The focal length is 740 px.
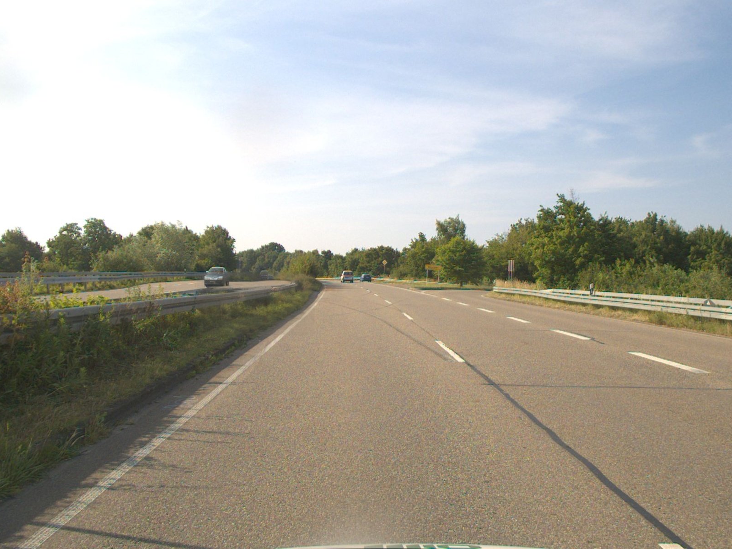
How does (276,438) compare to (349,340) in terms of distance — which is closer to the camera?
(276,438)

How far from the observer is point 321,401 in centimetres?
876

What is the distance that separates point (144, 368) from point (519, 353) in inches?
281

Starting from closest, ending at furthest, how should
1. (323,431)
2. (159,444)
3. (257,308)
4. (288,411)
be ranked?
(159,444) < (323,431) < (288,411) < (257,308)

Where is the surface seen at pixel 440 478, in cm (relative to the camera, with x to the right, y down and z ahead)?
(57, 147, 557)

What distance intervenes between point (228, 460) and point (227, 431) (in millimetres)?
1106

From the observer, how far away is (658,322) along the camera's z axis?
24122 mm

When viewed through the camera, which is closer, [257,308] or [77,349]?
[77,349]

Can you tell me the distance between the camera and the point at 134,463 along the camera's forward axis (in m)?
5.95

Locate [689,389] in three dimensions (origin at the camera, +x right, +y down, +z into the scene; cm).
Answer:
(440, 148, 996)

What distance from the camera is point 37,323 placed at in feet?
26.8

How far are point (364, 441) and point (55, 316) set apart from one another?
14.4 ft

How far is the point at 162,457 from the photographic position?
6064 mm

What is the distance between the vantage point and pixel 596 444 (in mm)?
6659

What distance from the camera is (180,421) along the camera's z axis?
772cm

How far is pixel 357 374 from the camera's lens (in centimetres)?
1109

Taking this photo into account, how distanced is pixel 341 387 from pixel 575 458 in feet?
14.1

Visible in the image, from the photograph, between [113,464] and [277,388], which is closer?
[113,464]

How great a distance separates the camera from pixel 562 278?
5867cm

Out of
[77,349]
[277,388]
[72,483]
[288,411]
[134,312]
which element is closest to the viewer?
[72,483]

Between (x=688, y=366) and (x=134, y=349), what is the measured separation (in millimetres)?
8995

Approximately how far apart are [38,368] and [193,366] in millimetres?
3329

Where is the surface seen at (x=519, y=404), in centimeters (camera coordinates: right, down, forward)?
(180, 146, 866)
